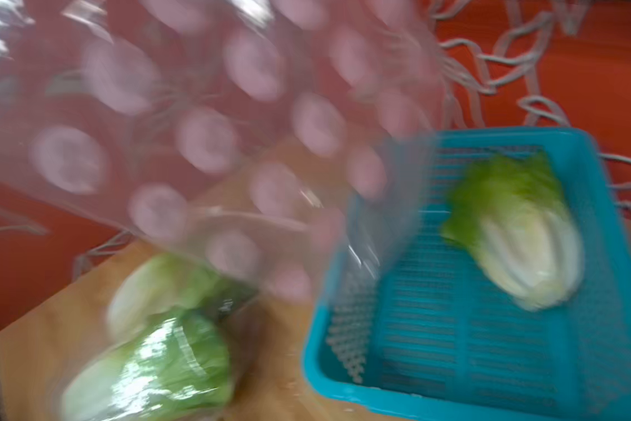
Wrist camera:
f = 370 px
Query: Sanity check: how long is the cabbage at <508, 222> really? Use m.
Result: About 0.177 meters.
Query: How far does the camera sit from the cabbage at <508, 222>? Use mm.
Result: I'd estimate 397 millimeters.
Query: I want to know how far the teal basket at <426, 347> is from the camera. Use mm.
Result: Somewhere near 414 millimeters.
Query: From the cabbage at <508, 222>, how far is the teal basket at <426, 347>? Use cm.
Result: About 15.3 centimeters apart.
